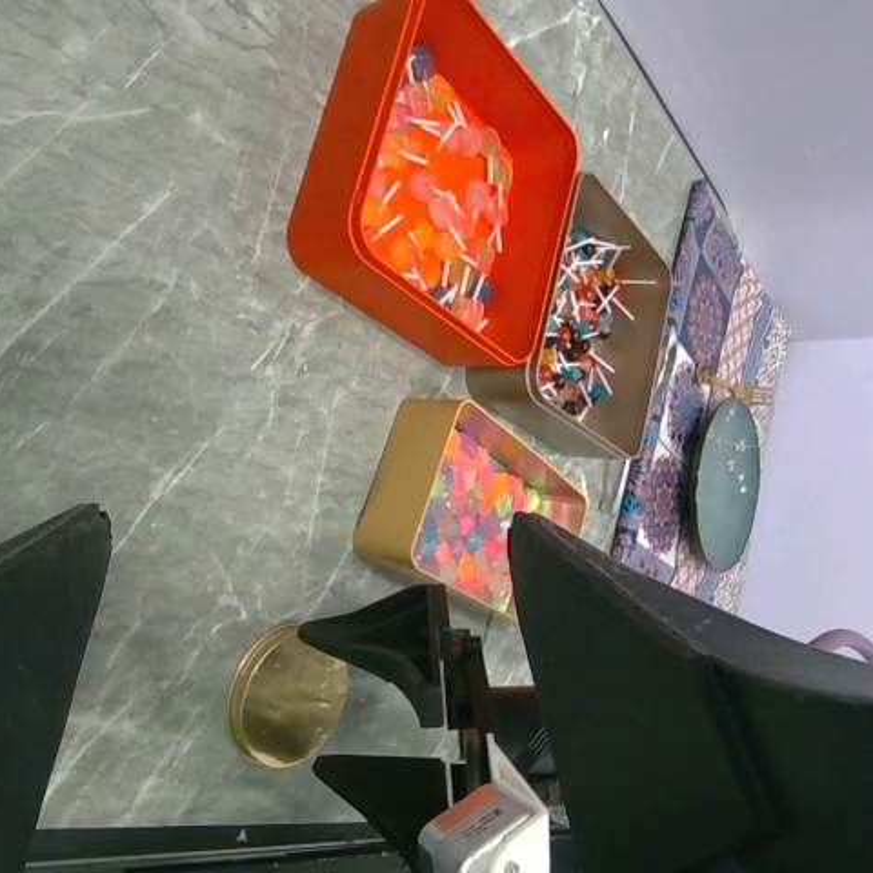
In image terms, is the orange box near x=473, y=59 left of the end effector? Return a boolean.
false
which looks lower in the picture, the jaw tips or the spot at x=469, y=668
the spot at x=469, y=668
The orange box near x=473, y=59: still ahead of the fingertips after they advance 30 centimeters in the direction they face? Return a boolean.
true
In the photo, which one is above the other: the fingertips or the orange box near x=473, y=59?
the orange box near x=473, y=59
